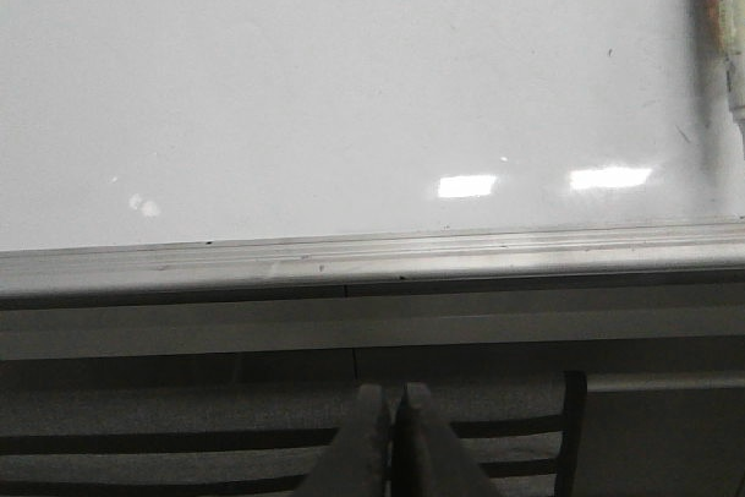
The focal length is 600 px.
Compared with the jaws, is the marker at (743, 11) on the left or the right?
Right, no doubt.
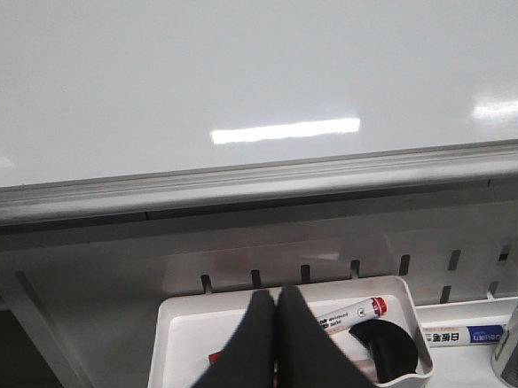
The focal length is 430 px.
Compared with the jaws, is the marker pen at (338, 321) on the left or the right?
Right, no doubt.
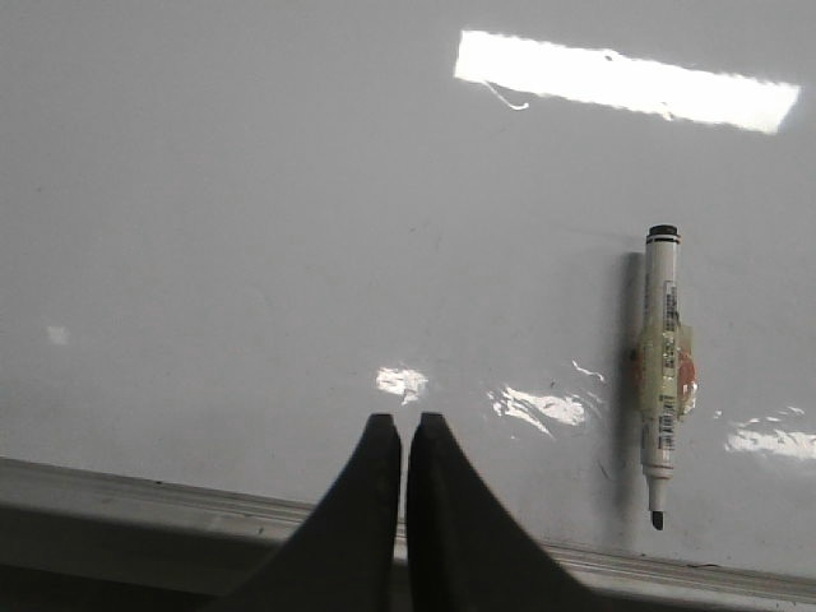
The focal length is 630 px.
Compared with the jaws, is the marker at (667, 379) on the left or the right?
Right, no doubt.
